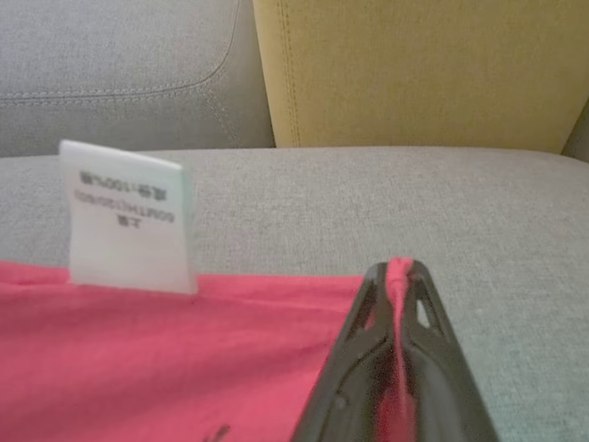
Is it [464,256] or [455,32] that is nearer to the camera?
[464,256]

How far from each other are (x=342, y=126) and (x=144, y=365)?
0.868 ft

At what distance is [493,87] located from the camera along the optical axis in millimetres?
329

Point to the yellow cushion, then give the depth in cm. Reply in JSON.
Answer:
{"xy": [441, 13], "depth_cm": 29.1}

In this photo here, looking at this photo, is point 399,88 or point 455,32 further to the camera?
point 399,88

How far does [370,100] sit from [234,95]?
0.513ft

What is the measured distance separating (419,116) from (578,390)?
0.260 meters

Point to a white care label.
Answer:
[125,217]

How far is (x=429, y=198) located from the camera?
242mm

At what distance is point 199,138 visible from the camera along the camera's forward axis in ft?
1.414

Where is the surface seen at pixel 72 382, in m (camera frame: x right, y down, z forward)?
(-0.074, 0.055, 0.157)

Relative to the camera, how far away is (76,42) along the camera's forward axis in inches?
17.30

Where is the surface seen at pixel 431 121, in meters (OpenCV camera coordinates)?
(0.118, -0.088, 0.354)

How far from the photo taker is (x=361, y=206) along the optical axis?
239 millimetres

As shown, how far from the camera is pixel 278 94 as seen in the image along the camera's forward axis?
0.391 meters

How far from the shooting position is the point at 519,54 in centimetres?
30.8

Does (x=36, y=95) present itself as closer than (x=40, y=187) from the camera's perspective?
No

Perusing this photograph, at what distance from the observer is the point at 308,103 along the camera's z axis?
365mm

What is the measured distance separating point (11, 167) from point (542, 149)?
1.382 feet
